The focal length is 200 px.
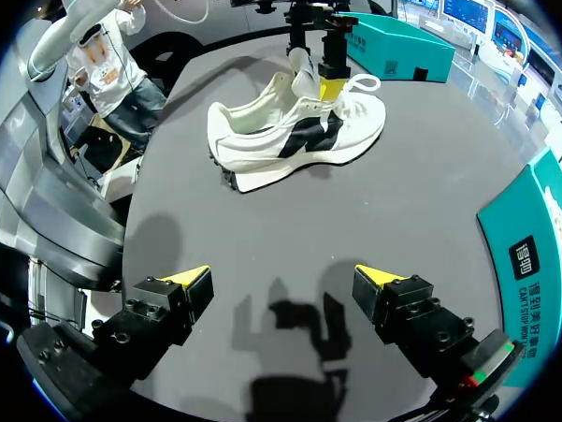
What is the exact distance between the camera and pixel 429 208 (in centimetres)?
23.3

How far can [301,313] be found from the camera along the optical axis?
20.8 cm

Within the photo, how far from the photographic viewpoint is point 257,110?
0.254 meters

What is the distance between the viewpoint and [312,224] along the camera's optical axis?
255 mm

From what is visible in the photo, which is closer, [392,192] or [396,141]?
[392,192]

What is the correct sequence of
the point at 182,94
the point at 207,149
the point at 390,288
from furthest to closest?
the point at 182,94, the point at 207,149, the point at 390,288

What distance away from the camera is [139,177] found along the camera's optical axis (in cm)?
35.6

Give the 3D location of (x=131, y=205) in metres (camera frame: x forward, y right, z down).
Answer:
(0.324, -0.307, -0.006)

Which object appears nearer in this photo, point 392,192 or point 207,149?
point 392,192

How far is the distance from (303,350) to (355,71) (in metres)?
0.612

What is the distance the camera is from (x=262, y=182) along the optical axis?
0.932 feet

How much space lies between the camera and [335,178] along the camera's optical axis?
0.279 m

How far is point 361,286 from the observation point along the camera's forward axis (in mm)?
100

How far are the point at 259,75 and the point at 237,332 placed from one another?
588mm

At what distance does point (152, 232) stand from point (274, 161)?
23.6 centimetres

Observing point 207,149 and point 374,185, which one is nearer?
point 374,185

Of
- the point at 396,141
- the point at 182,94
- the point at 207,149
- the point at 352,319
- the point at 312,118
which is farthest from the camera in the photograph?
the point at 182,94

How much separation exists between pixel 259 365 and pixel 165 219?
10.37 inches

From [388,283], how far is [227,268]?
0.208 metres

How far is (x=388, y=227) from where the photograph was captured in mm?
234

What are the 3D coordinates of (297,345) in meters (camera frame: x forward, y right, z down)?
(0.190, 0.019, 0.156)

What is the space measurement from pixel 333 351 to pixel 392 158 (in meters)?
0.291

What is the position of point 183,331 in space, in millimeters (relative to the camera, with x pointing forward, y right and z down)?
(70, -44, 55)
